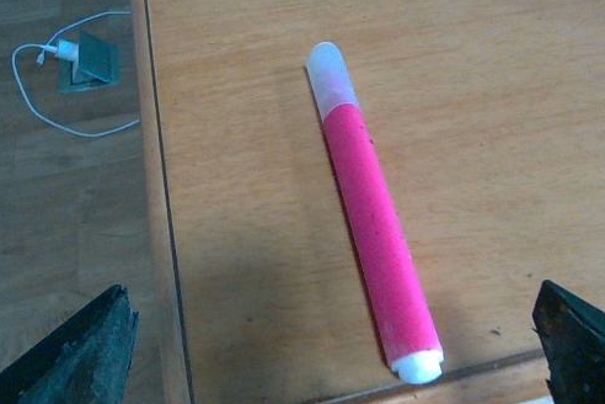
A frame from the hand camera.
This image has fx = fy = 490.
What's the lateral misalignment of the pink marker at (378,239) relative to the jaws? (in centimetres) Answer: right 2.1
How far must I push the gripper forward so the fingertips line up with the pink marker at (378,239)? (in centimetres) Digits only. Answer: 4.7
